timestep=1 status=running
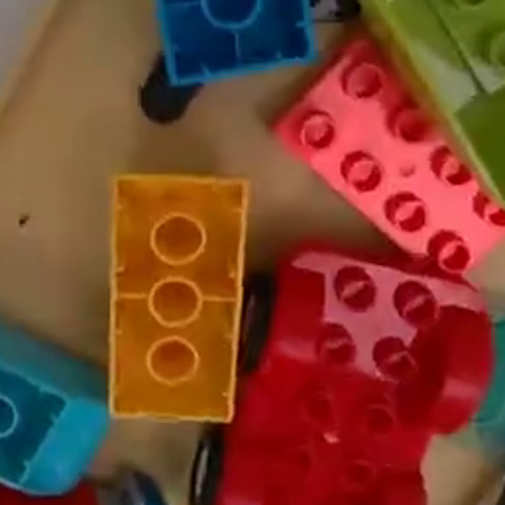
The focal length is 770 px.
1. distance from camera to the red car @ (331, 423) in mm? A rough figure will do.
203
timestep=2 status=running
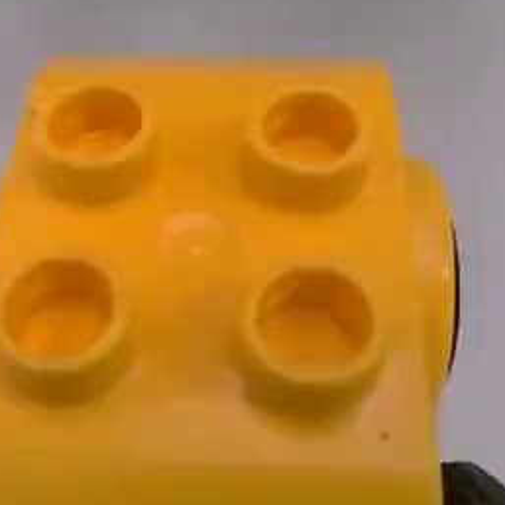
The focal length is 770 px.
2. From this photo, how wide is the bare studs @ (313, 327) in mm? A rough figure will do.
12
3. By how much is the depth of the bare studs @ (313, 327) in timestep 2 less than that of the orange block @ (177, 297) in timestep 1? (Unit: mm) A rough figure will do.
125
